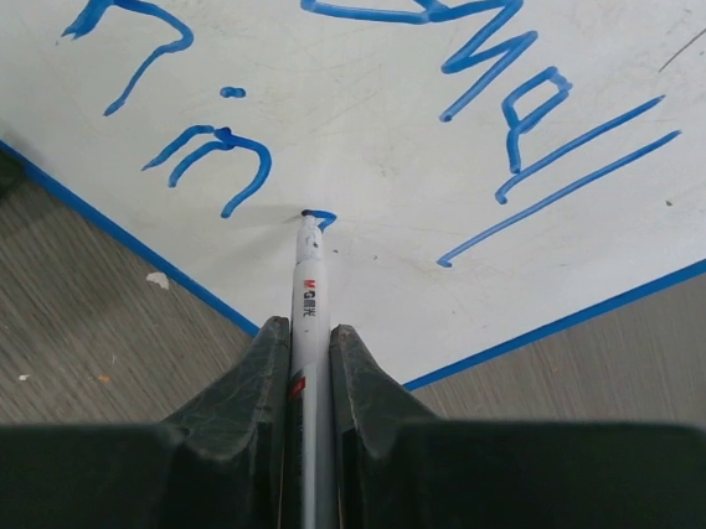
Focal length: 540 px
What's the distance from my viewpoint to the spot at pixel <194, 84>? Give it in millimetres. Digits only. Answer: 153
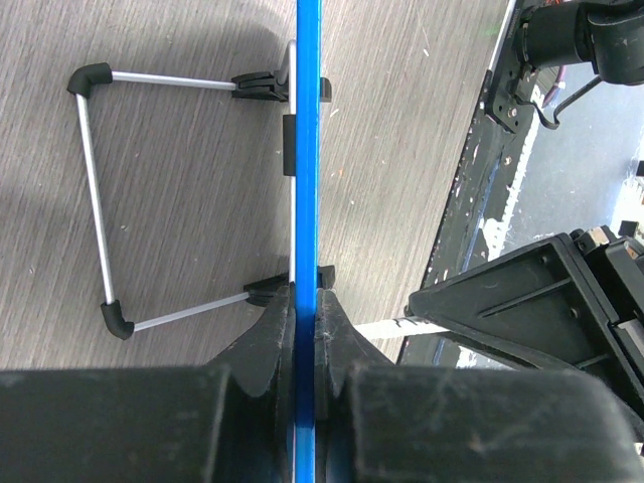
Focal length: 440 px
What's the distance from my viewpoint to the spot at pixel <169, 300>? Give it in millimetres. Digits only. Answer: 289
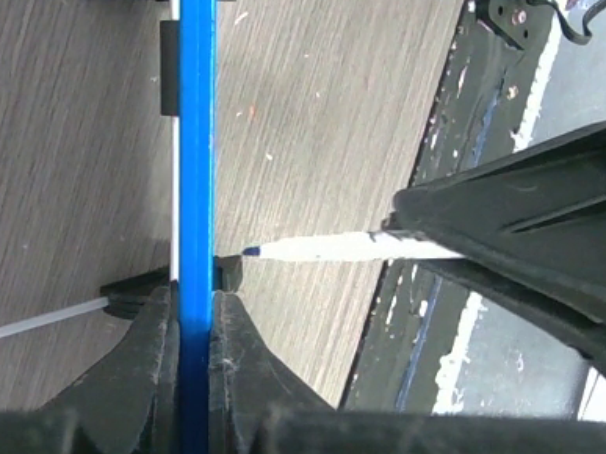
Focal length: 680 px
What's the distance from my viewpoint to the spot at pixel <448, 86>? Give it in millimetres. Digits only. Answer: 484
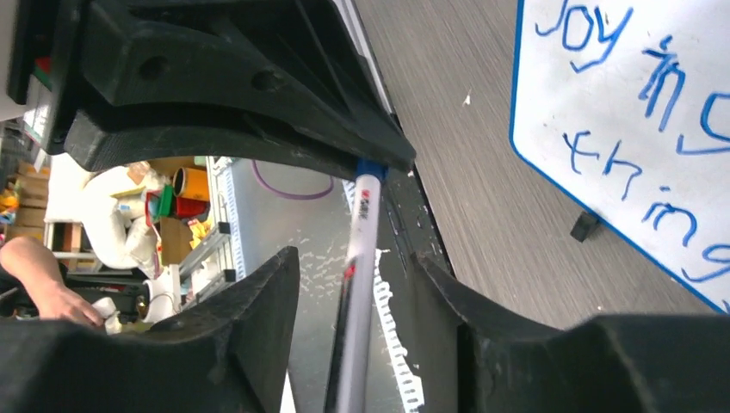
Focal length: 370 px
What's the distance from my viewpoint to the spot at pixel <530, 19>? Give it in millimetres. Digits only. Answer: 269
